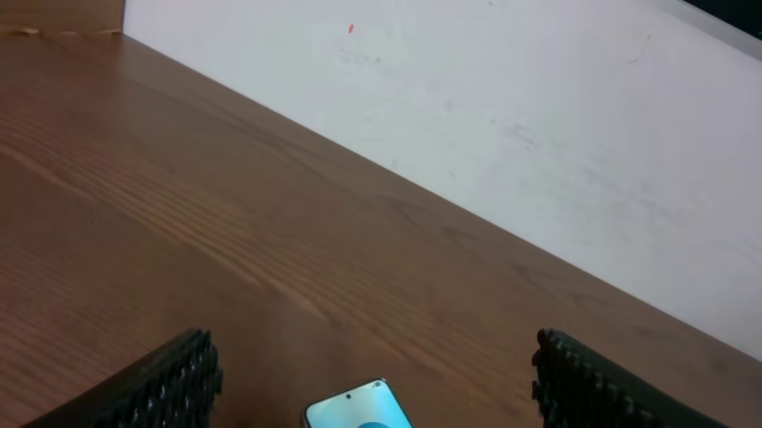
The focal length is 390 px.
vertical offset of the phone from the tool axis in the gripper frame in centimeters? Round it. Number only. Use signs: + is up.
Answer:
-16
What's the approach-axis offset to the phone from the fingertips in centimeters? Round it. Number only.
Answer:
11
Does reaching the phone mean moving the hand left or right?
Answer:
left
